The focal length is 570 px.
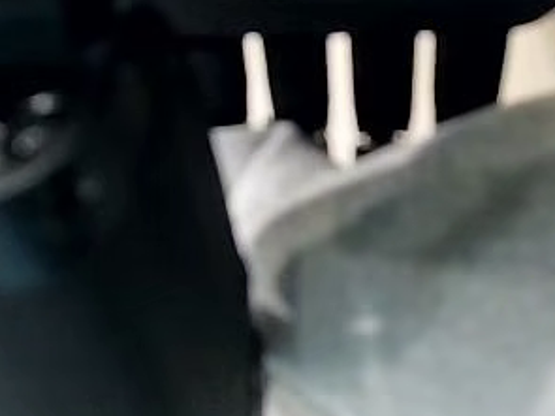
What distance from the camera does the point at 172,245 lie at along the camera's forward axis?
0.075 m

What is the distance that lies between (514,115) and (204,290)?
7.5 centimetres

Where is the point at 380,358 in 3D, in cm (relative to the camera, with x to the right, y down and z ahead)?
(2.0, 2.9, 11.2)

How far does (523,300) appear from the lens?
111 mm

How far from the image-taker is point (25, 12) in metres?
0.058

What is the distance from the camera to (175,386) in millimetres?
88

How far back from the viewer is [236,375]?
3.93 inches

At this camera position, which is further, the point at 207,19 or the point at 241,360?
the point at 241,360

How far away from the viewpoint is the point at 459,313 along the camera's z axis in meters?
0.112

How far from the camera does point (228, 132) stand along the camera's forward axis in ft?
0.389

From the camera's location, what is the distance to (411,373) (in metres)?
0.113

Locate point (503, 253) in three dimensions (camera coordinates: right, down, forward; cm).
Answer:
(4.6, 0.9, 11.2)

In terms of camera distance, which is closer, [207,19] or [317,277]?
[207,19]

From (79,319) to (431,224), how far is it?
0.225ft

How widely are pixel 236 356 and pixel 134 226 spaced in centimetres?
3.8

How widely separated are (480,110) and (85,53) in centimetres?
8.3

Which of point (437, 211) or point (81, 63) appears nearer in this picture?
point (81, 63)

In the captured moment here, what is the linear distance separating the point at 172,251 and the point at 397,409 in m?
0.066

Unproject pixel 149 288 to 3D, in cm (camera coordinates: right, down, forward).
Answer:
(-1.5, 1.0, 7.5)

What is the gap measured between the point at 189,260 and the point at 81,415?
0.025 metres

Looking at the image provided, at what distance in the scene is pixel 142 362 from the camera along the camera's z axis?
0.081 metres
